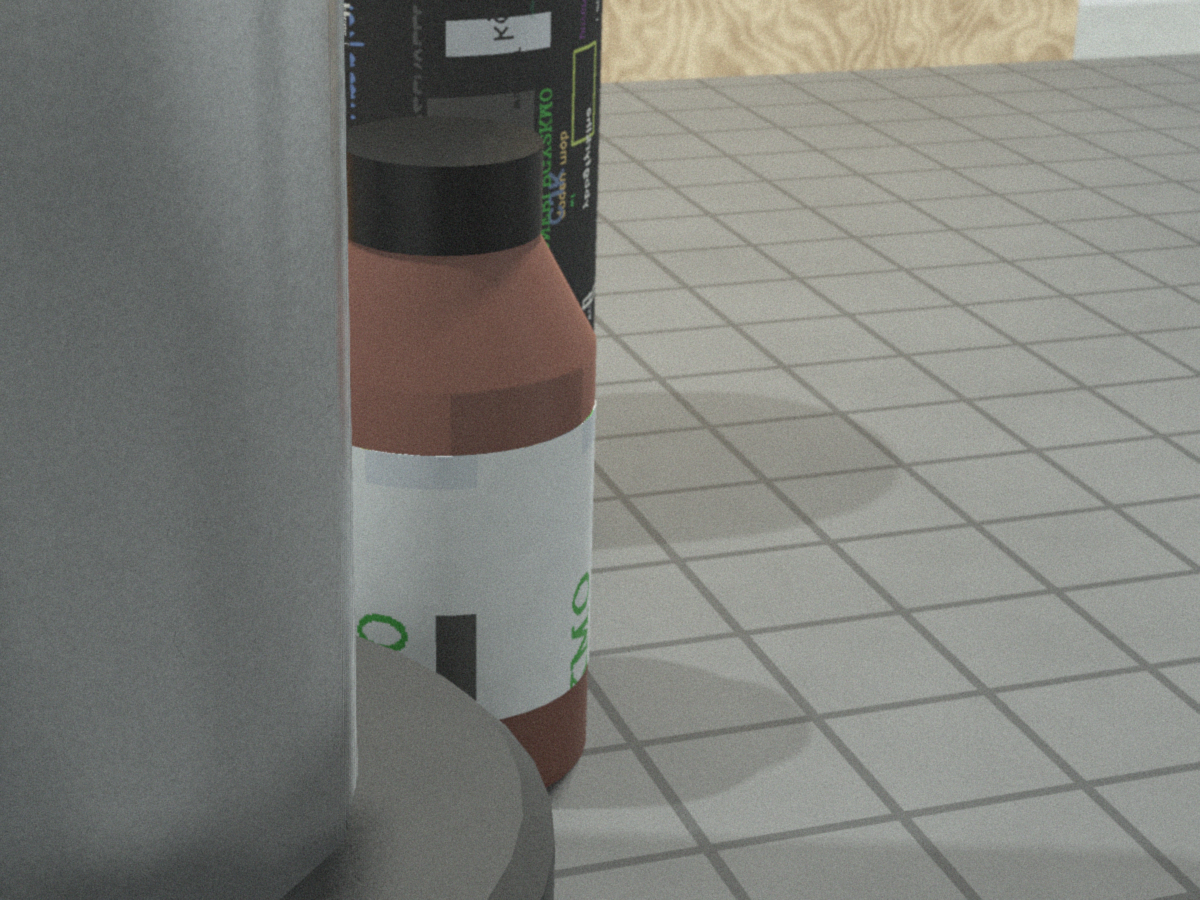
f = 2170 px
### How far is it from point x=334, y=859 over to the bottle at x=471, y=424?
Somewhere around 0.075m.

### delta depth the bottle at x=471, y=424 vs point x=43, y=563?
Looks like 0.091m.

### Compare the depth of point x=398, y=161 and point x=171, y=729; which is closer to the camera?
Should be point x=171, y=729.

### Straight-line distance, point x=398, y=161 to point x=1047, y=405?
approx 0.239m

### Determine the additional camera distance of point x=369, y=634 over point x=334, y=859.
That's about 0.067m.

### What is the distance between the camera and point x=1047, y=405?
Roughly 0.501m.

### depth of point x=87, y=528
Around 0.216m.

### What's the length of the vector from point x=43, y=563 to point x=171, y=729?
0.024m or so.

